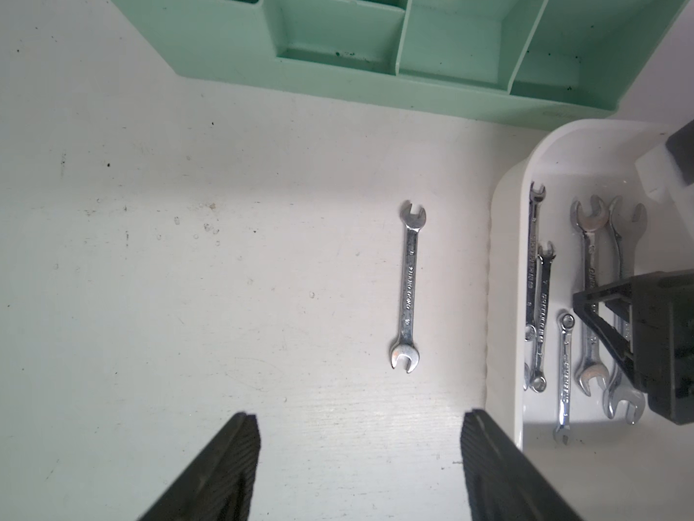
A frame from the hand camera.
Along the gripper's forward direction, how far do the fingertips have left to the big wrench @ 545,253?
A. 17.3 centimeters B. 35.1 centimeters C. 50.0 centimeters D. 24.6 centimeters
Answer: A.
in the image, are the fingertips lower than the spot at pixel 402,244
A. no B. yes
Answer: B.
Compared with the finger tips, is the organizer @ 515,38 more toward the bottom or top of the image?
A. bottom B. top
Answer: B.
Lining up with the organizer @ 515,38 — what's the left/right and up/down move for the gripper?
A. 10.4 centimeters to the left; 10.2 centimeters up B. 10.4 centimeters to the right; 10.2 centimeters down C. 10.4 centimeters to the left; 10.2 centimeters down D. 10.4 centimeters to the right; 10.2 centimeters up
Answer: D.
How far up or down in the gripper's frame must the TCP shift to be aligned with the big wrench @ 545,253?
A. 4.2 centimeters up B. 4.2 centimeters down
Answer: B.
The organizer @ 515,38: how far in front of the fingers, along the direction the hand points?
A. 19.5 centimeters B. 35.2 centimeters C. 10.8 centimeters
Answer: A.
